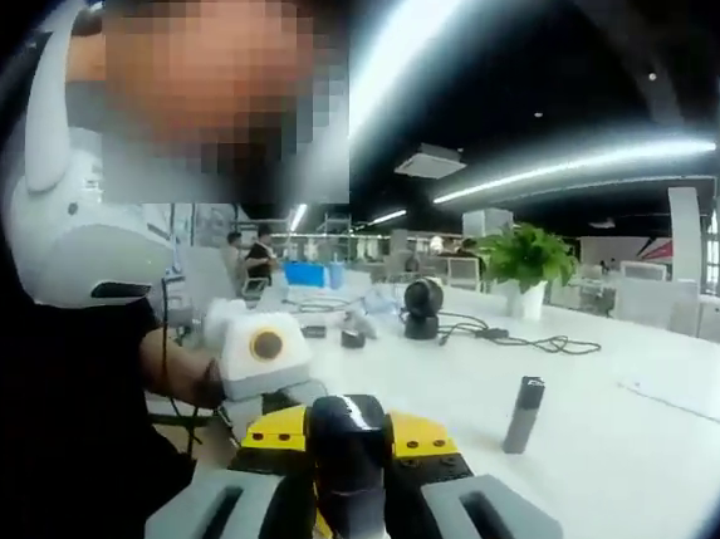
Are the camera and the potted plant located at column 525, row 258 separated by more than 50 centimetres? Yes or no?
Yes.

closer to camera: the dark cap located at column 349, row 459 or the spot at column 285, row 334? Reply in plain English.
Of the spot at column 285, row 334 and the dark cap located at column 349, row 459, the one nearer the lens is the dark cap located at column 349, row 459.

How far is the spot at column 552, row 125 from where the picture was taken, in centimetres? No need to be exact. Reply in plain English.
The z-distance from the camera to the spot at column 552, row 125 is 218 centimetres.

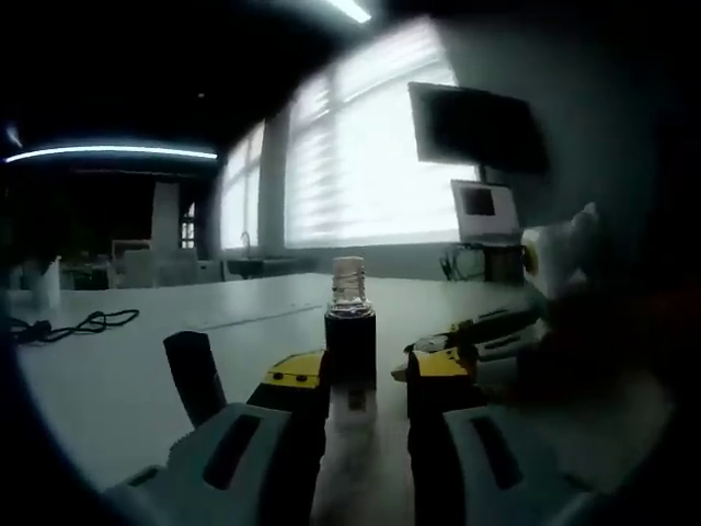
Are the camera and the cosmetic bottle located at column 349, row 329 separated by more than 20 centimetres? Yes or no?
No.

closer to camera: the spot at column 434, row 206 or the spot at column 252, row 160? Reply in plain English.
Of the spot at column 252, row 160 and the spot at column 434, row 206, the one nearer the lens is the spot at column 434, row 206.

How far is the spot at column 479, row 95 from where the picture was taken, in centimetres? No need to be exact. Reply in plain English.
The z-distance from the camera to the spot at column 479, row 95 is 72 centimetres.

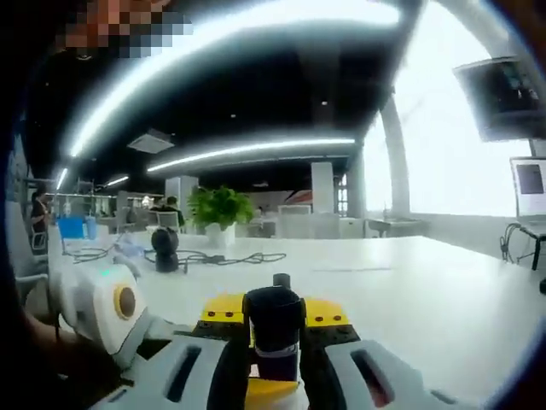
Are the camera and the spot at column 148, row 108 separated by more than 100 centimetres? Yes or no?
Yes.

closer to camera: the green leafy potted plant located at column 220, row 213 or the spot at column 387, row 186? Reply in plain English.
Of the spot at column 387, row 186 and the green leafy potted plant located at column 220, row 213, the one nearer the lens is the green leafy potted plant located at column 220, row 213.

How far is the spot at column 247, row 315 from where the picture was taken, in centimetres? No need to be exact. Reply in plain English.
The z-distance from the camera to the spot at column 247, row 315 is 9 centimetres.

